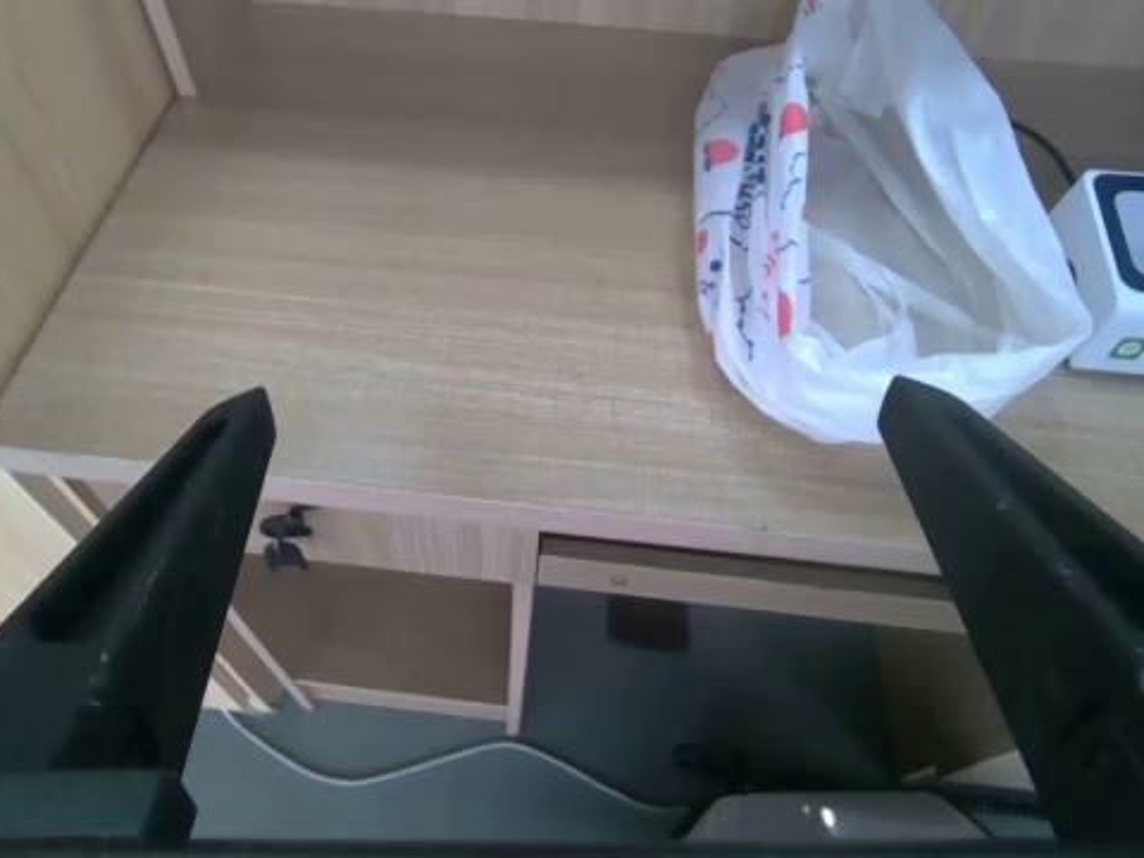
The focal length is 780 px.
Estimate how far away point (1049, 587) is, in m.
0.086
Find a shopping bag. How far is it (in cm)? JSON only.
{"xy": [859, 227], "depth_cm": 53.0}
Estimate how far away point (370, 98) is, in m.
0.619
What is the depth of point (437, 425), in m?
0.455
